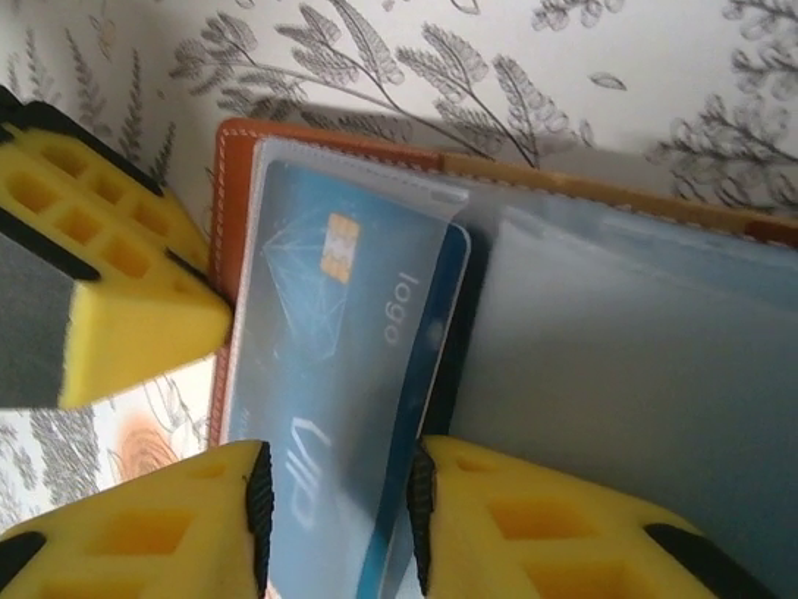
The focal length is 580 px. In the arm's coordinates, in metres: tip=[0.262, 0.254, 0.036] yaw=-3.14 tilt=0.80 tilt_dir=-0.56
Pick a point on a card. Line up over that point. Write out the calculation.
Card: pixel (342, 335)
Going straight down, the gripper lands at: (372, 447)
Gap right in the picture ≈ -0.007 m
Gap up in the picture ≈ 0.019 m
Picture right, in the arm's axes = (cos(yaw), sin(yaw)) = (cos(-3.14), sin(-3.14)) = (-1.000, -0.002)
Picture up, in the arm's axes = (-sin(yaw), cos(yaw)) = (0.002, -1.000)
Move = gap right × picture right + gap up × picture up = -0.007 × (-1.000, -0.002) + 0.019 × (0.002, -1.000) = (0.007, -0.019) m
Goal = tip + move = (0.262, 0.254) + (0.007, -0.019) = (0.269, 0.235) m
Length of the move = √(0.007² + (-0.019)²) = 0.02025 m
Lined up before moving (within 0.02 m)? 0.02025 ≥ 0.02, so no
